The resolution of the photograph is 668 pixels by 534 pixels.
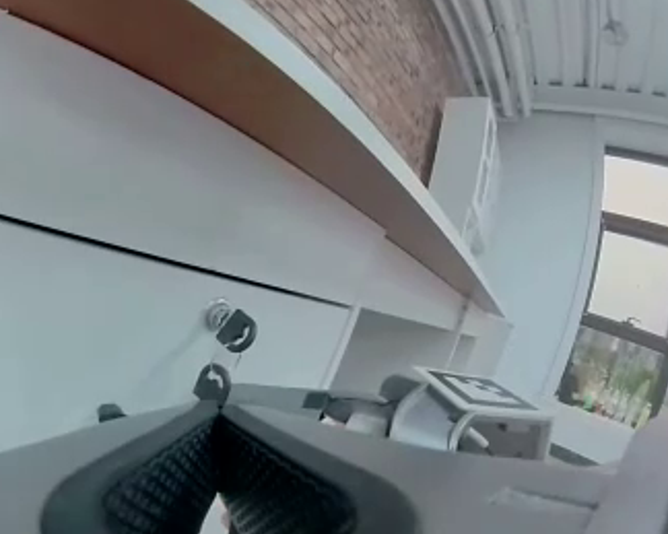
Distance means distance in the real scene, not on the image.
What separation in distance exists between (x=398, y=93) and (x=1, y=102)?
1698 millimetres

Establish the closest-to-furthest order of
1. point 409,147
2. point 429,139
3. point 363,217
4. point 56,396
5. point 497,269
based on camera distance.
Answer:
point 56,396 < point 363,217 < point 409,147 < point 429,139 < point 497,269

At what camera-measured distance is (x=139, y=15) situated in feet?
0.22

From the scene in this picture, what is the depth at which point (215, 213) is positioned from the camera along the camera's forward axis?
0.500 feet

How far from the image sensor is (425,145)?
1881 mm

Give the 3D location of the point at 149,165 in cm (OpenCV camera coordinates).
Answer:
(-8.0, -4.7, 11.7)

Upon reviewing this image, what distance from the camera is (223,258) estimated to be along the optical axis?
0.17 metres

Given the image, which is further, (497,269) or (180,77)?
(497,269)

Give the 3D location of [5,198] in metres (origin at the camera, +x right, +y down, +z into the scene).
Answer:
(-0.120, -0.026, 0.071)

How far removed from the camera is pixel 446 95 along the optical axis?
206.2cm

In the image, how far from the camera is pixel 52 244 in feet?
0.30

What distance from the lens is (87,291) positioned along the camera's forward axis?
10.8 centimetres

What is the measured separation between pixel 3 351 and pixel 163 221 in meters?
0.10

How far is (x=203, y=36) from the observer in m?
0.08

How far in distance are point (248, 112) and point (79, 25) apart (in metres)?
0.08

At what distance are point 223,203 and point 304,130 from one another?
2.20 inches

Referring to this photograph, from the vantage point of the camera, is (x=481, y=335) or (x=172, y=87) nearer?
(x=172, y=87)

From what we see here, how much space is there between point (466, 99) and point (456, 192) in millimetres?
597

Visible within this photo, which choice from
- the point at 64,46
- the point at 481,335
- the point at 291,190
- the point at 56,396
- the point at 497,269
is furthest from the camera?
the point at 497,269

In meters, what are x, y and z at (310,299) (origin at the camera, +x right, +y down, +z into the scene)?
(-0.017, 0.025, 0.242)

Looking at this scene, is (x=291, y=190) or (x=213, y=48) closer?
(x=213, y=48)

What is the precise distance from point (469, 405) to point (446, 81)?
2.42m

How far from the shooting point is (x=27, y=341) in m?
0.09
